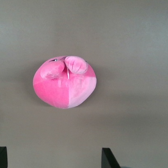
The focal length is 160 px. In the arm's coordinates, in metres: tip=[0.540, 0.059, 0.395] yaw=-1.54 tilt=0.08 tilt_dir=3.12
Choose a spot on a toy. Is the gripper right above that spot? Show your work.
Toy: pixel (65, 82)
Where the gripper would land: (62, 96)
Gap right in the image ~ 0.009 m
Gap up in the image ~ 0.040 m
Image right, in the arm's axes = (cos(yaw), sin(yaw)) = (cos(-1.54), sin(-1.54)) = (0.031, -1.000)
Image up, in the arm's axes = (-sin(yaw), cos(yaw)) = (1.000, 0.031)
Move = gap right * image right + gap up * image up = 0.009 * (0.031, -1.000) + 0.040 * (1.000, 0.031) = (0.040, -0.008) m
Goal = tip + move = (0.540, 0.059) + (0.040, -0.008) = (0.580, 0.051) m
Length of the move = sqrt(0.040**2 + (-0.008)**2) = 0.041 m
Lined up (within 0.02 m)? 0.041 >= 0.02, so no
